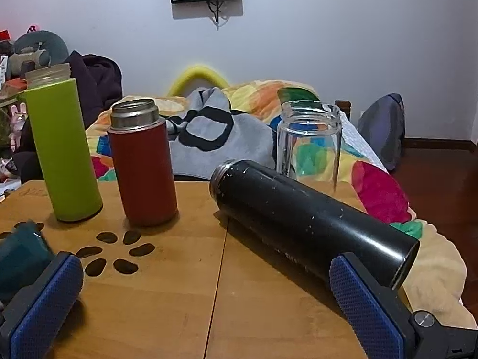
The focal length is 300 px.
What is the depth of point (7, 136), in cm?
160.5
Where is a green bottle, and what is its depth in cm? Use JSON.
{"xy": [62, 152], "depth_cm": 29.8}
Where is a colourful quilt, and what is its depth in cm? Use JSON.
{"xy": [378, 186], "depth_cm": 50.0}
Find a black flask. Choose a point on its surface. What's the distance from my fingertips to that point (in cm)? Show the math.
Where the fingertips would meet: at (205, 255), depth ≈ 12.9 cm
Black flask: at (311, 224), depth ≈ 20.8 cm
Ahead = object depth − fingertip depth = 20.8 − 12.9 = 7.9 cm
Right of the fingertips ≈ 7.9 cm
Down from the fingertips ≈ 0.2 cm
Distance = √(ahead² + right² + down²) = √(7.9² + 7.9² + 0.2²) = 11.2 cm
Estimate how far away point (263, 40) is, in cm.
161.8
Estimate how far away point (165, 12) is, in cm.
160.1
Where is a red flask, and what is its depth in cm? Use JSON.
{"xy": [144, 167], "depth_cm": 28.5}
